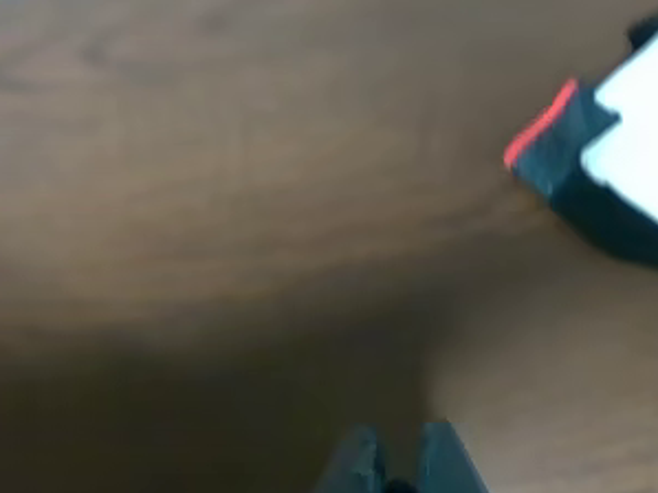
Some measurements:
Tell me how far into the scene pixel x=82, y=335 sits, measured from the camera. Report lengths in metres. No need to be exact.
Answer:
0.53 metres
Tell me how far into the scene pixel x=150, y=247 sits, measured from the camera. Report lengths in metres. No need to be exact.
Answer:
0.54 metres
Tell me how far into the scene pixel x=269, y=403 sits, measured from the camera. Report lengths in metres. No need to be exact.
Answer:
0.48 metres
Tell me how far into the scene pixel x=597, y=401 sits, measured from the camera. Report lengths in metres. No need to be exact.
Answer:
0.43 metres
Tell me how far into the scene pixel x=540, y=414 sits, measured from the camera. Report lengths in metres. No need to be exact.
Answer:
0.44 metres
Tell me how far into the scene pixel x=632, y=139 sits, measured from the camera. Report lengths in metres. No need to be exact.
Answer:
0.46 metres
